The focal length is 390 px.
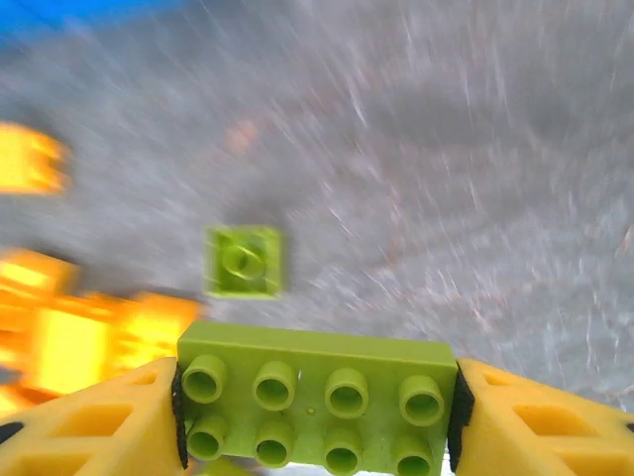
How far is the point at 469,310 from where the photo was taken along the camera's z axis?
0.613ft

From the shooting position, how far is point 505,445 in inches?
2.45

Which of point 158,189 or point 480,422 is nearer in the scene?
point 480,422

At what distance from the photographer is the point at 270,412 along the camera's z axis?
8.9 centimetres

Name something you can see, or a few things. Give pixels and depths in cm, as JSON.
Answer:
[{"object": "green eight-stud brick", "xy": [315, 402], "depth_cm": 8.7}, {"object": "small green square brick", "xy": [243, 260], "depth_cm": 18.1}]

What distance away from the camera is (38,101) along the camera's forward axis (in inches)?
8.58

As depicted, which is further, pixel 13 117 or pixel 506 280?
pixel 13 117

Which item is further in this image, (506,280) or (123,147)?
(123,147)

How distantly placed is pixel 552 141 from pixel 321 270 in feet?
0.417

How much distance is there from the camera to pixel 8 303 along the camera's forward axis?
19.6 centimetres

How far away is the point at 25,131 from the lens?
0.655ft

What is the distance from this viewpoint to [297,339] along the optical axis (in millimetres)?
90

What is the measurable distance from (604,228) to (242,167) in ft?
0.585

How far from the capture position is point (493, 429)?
66 mm

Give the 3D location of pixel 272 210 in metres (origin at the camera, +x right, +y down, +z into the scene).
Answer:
(-0.025, -0.012, 0.200)

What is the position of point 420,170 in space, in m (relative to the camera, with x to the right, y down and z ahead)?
(0.049, -0.032, 0.191)

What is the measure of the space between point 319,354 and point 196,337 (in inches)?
1.12

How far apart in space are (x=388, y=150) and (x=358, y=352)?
12.9 cm
